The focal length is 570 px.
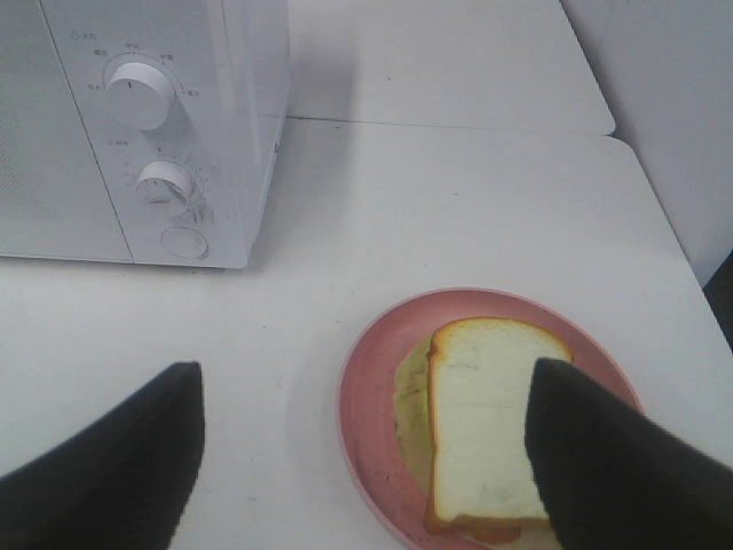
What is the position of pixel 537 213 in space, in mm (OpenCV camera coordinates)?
(170, -39, 569)

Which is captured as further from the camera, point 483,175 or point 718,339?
point 483,175

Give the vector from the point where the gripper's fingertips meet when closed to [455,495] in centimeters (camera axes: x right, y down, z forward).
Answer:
(5.0, 10.6, 20.6)

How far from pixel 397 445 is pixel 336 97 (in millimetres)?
437

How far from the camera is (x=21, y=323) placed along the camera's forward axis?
451 mm

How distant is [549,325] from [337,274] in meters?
0.180

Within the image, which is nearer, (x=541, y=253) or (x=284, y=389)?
(x=284, y=389)

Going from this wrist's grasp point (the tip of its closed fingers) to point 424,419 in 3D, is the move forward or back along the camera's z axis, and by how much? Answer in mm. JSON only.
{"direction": "forward", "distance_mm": 264}

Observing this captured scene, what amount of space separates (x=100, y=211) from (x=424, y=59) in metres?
0.481

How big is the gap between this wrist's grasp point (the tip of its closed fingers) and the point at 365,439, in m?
0.292

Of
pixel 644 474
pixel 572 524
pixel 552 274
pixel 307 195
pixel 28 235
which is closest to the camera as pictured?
pixel 644 474

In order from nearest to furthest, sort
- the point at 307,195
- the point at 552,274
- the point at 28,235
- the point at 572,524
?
the point at 572,524 < the point at 28,235 < the point at 552,274 < the point at 307,195

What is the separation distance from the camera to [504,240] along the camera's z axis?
54.2 cm

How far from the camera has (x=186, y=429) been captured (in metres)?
0.107

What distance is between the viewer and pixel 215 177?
0.403 metres

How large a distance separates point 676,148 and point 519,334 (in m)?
0.301

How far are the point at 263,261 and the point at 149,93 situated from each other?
20.1cm

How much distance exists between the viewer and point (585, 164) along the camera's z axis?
0.627 metres

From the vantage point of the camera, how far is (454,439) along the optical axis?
348mm

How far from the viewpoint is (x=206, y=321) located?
462 millimetres

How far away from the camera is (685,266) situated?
1.744 feet

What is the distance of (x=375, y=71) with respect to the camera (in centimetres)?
72.9

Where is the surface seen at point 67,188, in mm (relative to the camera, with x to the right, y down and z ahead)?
(-216, -47, 417)

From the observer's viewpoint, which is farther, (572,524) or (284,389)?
(284,389)

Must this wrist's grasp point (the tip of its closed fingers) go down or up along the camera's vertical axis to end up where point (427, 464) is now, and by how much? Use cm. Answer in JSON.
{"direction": "down", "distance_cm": 10.0}

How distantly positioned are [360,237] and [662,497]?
0.463m

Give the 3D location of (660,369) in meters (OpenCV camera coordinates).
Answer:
(0.231, 0.092, 0.455)
